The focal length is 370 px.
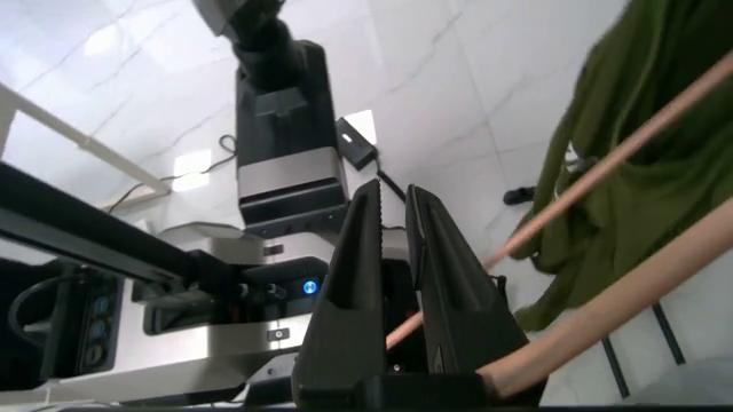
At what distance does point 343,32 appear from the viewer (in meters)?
1.632

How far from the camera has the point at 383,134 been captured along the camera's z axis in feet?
4.484

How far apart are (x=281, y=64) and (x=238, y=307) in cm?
33.8

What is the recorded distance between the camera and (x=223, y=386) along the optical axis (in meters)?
0.425

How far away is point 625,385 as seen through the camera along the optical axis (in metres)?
0.903

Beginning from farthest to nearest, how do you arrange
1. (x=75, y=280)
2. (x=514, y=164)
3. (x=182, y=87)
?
(x=182, y=87) → (x=514, y=164) → (x=75, y=280)

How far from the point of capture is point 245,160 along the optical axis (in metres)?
0.535

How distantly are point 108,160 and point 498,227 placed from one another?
128.3 centimetres

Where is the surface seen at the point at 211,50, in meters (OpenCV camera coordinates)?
(-0.747, -0.748, 1.789)

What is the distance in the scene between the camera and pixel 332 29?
165.7cm

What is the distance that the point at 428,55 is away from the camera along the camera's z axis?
4.849 ft

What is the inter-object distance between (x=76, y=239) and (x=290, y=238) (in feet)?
0.877

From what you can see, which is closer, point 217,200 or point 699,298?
point 699,298

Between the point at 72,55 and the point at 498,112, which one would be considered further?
the point at 72,55

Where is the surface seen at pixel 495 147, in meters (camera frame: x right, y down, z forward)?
(0.437, -0.197, 1.252)

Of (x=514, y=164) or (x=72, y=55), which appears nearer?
(x=514, y=164)

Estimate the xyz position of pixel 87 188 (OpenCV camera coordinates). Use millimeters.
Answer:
(-1203, -74, 1589)

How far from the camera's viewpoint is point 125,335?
41.7 centimetres

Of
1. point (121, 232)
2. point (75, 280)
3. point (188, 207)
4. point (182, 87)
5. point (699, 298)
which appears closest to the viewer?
point (121, 232)

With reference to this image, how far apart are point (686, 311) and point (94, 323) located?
1.258m

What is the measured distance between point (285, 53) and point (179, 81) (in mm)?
1485

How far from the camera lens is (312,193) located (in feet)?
1.652

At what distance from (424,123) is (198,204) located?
0.913m
